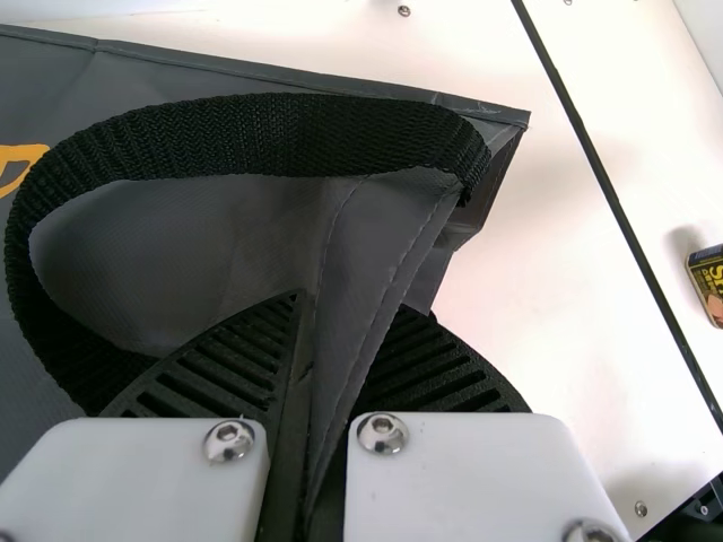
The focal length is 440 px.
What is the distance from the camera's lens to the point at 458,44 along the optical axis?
0.480 meters

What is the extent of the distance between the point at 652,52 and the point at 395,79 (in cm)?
40.5

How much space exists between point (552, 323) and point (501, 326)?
0.061 meters

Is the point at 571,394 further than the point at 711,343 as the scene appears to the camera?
No

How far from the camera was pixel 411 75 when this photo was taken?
1.475ft

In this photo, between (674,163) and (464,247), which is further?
(674,163)

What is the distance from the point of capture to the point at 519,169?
0.466 meters

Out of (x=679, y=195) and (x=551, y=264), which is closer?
(x=551, y=264)

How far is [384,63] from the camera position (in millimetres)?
442

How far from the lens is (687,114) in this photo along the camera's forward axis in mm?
584

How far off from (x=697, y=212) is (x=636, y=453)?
313 mm

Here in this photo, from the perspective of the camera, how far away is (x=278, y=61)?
0.403 meters

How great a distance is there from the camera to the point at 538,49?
0.521 meters

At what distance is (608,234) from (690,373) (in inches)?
6.93

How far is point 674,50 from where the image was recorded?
611 mm

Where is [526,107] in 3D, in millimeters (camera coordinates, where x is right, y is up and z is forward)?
(185, 175, 491)

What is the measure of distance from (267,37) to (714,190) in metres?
0.579

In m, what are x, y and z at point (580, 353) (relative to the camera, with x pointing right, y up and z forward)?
(0.217, -0.089, 0.435)

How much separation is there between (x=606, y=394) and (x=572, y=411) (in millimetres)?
47

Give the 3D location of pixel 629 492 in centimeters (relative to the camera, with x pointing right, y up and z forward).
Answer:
(25.6, -21.8, 41.6)

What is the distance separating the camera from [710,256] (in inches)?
19.51
